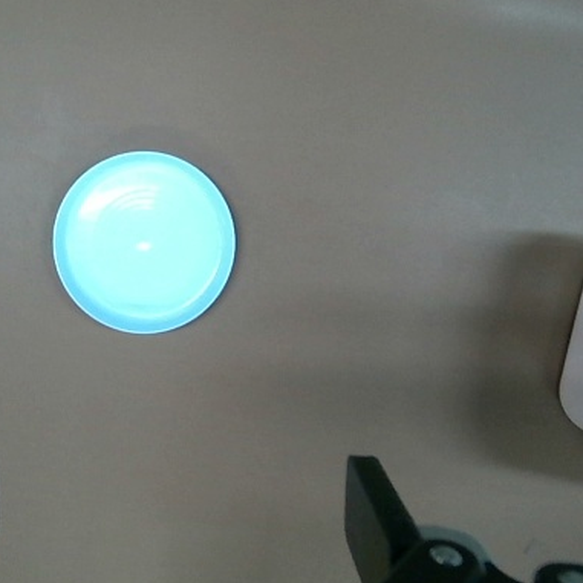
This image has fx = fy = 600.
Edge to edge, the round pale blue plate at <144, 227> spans eighteen centimetres.
